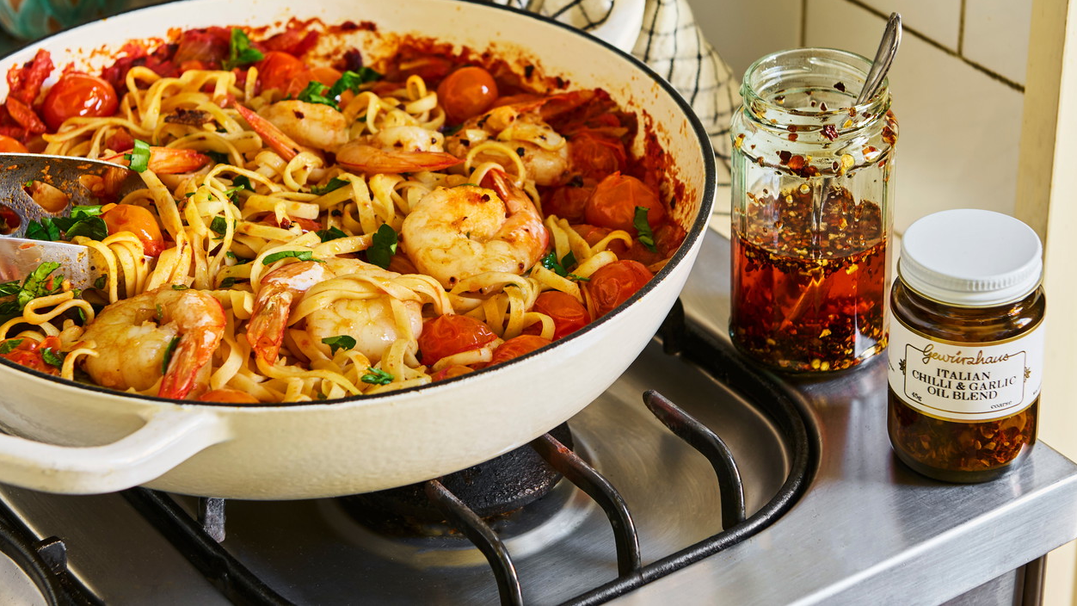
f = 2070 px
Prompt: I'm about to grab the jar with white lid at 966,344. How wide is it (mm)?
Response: 53 millimeters.

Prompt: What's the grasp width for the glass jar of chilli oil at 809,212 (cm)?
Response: 5.8 centimeters.

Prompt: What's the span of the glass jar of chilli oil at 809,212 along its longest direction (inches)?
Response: 4.7 inches.

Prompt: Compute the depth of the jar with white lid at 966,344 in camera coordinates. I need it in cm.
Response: 70.6 centimeters.

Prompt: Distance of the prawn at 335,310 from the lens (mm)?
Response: 738 millimeters.

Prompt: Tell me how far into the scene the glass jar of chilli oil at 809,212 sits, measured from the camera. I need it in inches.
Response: 30.4 inches.

